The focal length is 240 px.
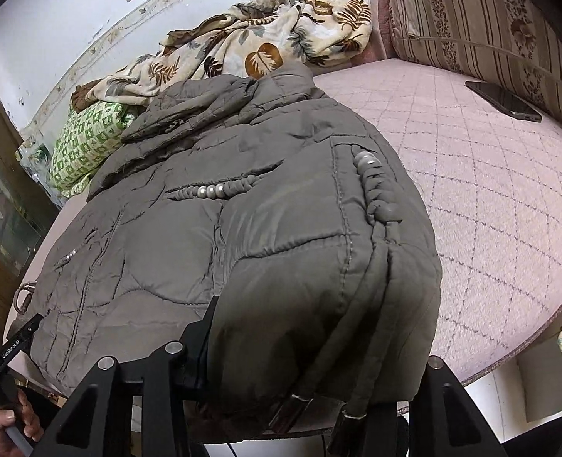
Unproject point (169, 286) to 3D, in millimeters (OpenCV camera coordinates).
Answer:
(-64, 34, 124)

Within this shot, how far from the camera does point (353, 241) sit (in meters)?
0.068

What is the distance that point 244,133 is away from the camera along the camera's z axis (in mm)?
243

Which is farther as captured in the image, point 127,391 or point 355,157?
point 355,157

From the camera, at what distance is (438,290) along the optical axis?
60mm

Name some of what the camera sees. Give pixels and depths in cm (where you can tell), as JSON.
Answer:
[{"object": "striped cushion", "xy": [476, 25]}, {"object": "olive padded jacket", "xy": [233, 237], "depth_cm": 13.5}, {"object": "dark phone", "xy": [503, 100]}]

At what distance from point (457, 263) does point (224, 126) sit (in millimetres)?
330

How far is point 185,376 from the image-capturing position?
0.062m

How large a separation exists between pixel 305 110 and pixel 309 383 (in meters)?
0.225

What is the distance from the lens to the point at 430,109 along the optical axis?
0.224m

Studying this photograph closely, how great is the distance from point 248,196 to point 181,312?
8.1cm

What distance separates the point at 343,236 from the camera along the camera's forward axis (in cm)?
7.1

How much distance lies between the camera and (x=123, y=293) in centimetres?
13.0

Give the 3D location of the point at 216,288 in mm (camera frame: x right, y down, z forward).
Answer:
(-35, 32, 122)

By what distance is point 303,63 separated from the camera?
52.7 centimetres

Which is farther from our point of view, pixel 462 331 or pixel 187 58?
pixel 187 58

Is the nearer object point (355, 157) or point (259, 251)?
point (259, 251)

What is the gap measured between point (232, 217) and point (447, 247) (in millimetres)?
134
